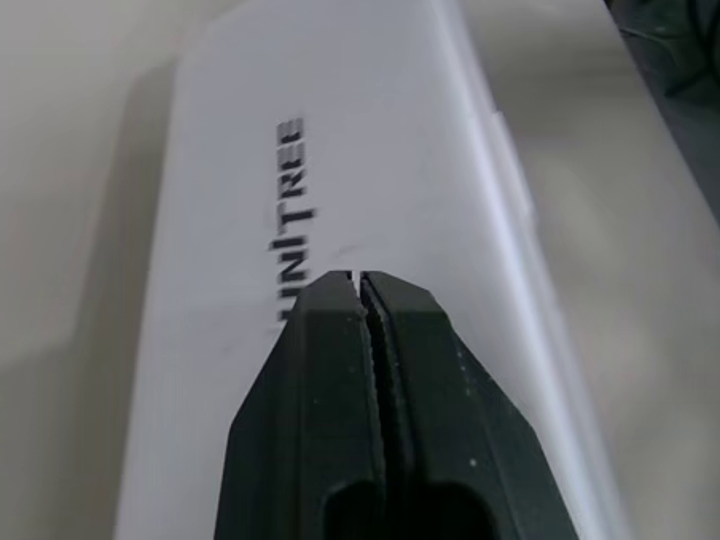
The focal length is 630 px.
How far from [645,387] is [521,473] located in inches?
5.34

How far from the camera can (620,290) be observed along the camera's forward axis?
200mm

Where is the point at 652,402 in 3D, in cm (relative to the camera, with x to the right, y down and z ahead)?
(8.1, 3.7, 18.0)

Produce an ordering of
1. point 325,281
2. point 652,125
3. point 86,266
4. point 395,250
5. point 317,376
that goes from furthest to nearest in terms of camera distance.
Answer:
point 652,125, point 86,266, point 395,250, point 325,281, point 317,376

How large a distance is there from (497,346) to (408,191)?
35mm

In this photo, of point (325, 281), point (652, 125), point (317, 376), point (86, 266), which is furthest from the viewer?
point (652, 125)

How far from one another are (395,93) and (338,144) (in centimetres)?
1.6

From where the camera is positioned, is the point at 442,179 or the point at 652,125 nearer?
the point at 442,179

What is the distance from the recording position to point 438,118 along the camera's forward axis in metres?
0.124

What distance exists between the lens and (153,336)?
0.399ft

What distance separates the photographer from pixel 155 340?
0.121m

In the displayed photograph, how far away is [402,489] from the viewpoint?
62mm

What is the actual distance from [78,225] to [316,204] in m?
0.071

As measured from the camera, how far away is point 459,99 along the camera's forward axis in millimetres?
125

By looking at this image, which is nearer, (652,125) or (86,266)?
(86,266)

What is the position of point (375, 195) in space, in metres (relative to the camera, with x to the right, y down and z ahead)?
(0.003, -0.015, 0.121)

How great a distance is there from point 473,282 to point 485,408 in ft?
0.133

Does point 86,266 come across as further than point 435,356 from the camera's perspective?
Yes

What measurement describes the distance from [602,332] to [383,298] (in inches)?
4.95

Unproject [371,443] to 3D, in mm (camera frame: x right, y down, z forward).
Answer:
(1, 17, 62)

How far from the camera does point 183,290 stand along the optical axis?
0.406 feet

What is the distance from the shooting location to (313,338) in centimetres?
7.2

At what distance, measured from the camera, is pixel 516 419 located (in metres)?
0.069
